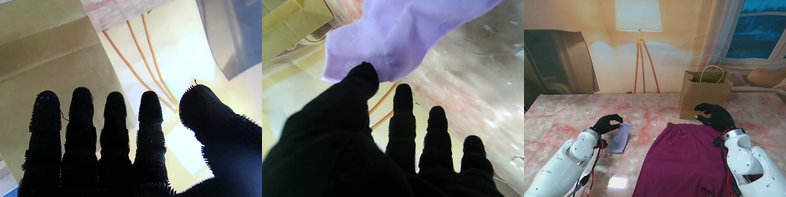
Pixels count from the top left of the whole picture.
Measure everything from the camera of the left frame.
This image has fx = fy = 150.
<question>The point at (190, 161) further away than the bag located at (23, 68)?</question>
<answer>Yes.</answer>
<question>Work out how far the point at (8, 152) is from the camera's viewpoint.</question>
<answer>Approx. 7.1 in.</answer>
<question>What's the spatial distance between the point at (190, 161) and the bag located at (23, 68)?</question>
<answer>Approx. 22.1 in.</answer>
